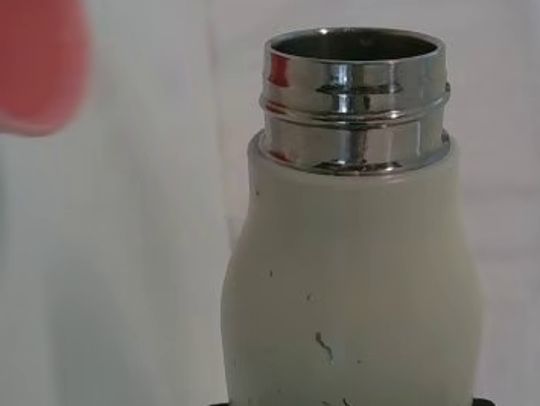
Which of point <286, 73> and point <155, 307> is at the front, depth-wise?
It looks like point <286, 73> is nearer.
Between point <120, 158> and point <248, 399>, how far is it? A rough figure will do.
Straight line: 247 mm.
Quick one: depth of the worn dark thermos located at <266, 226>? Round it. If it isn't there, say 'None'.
None
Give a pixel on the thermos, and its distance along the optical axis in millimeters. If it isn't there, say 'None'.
<352, 341>, 123 mm
